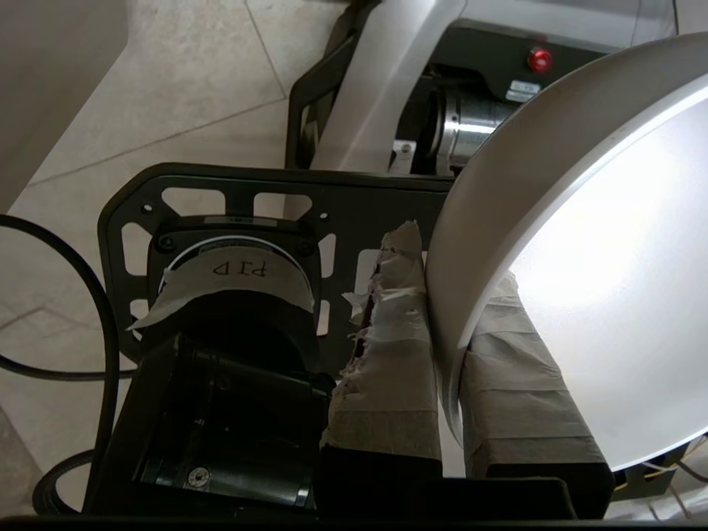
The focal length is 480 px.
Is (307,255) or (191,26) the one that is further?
(191,26)

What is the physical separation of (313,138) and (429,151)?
6.49 inches

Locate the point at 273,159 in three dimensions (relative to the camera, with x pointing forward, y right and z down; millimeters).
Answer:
(849, -138, -183)

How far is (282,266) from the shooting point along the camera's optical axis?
0.870ft

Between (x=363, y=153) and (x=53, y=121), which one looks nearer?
(x=53, y=121)

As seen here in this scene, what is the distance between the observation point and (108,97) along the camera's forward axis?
2.503ft

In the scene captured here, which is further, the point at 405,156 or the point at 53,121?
the point at 405,156

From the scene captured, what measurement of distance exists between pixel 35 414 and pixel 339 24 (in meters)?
1.17

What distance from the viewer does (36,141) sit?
0.42 metres

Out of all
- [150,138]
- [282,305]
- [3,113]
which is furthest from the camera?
[150,138]

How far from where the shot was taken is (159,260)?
0.28m

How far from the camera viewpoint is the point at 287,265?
27.2 centimetres

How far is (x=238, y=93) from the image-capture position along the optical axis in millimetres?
774

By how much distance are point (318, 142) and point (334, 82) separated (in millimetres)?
81

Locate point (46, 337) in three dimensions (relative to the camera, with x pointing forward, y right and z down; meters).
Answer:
(1.064, -0.648, 0.153)

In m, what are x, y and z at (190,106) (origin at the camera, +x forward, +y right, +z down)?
(0.780, -0.256, -0.250)

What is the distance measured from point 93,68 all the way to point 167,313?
445 mm

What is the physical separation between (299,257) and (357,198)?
0.05 metres

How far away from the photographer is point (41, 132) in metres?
0.43

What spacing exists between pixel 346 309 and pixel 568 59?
449 millimetres

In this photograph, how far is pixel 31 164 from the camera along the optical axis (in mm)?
414

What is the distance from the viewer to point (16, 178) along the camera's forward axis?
39.3 centimetres

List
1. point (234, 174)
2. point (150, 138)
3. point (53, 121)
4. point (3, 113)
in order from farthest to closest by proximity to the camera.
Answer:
point (150, 138) > point (53, 121) > point (3, 113) > point (234, 174)
